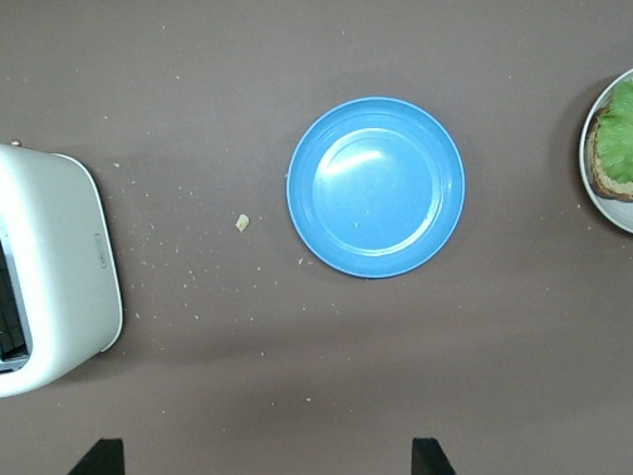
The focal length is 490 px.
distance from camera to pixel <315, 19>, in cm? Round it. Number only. 56
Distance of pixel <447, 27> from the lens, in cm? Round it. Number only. 57
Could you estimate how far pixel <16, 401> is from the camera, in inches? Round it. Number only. 22
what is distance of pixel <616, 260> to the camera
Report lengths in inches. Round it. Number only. 23
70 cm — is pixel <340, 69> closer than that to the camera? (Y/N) Y
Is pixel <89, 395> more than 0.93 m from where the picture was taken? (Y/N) N
